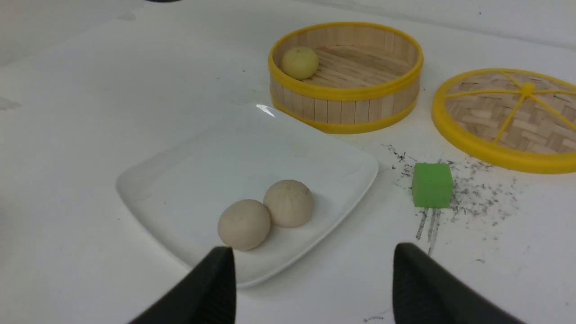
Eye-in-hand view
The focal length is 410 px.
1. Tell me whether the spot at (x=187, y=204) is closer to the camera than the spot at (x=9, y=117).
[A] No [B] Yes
[B]
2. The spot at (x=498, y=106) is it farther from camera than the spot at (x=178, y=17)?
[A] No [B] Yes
[A]
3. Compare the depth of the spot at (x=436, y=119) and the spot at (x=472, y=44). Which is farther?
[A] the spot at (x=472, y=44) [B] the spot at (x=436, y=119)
[A]
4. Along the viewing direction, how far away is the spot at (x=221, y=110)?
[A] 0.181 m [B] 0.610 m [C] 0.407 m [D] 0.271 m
[B]
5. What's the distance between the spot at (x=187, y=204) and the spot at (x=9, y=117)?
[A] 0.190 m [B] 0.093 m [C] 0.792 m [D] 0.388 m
[D]
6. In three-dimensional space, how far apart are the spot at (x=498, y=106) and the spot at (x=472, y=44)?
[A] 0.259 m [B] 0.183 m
[A]
